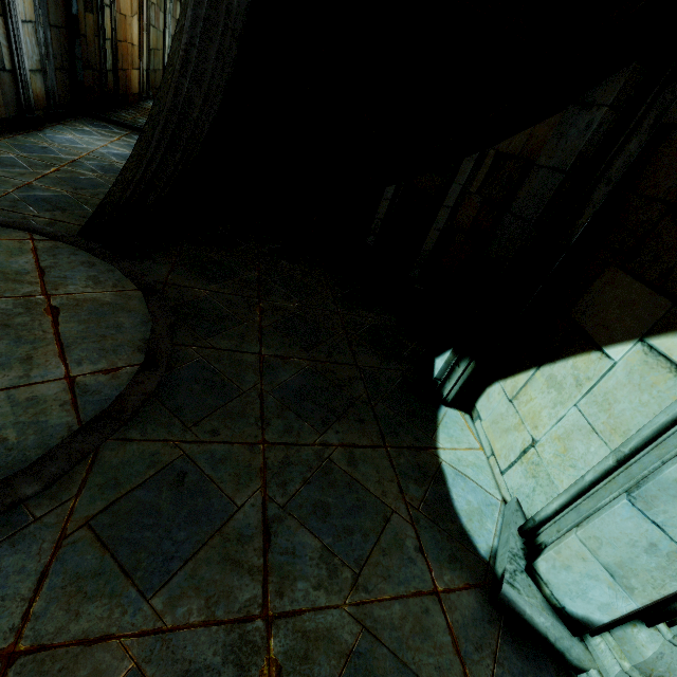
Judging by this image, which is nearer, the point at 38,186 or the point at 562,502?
the point at 562,502

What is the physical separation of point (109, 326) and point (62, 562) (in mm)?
1739

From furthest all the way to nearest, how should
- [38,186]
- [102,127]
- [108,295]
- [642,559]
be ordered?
[102,127] > [38,186] > [108,295] > [642,559]

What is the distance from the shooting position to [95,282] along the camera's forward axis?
3.08 metres

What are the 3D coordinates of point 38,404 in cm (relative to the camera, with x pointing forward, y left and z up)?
(202, 179, -39)

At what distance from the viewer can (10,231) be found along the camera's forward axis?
10.8 ft

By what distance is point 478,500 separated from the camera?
2.47 meters

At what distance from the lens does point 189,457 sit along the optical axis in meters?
2.05

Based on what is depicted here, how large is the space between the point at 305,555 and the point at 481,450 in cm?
180

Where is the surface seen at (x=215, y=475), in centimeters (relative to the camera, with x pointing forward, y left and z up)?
(201, 73, -81)

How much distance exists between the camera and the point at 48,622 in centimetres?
133

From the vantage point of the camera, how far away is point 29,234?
3357mm

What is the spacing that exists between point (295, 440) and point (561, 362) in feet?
6.41

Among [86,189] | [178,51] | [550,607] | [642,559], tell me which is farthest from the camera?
[86,189]

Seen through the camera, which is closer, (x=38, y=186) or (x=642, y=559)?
(x=642, y=559)

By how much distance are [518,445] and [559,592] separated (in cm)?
93

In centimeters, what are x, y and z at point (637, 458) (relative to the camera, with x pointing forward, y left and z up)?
(164, -145, -58)

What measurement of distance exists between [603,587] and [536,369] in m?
1.37

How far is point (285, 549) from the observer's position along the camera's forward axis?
181 centimetres

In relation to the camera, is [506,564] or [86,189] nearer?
[506,564]

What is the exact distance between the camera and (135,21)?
10.2 meters

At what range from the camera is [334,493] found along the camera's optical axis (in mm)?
2162

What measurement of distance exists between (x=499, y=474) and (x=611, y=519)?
1.07m
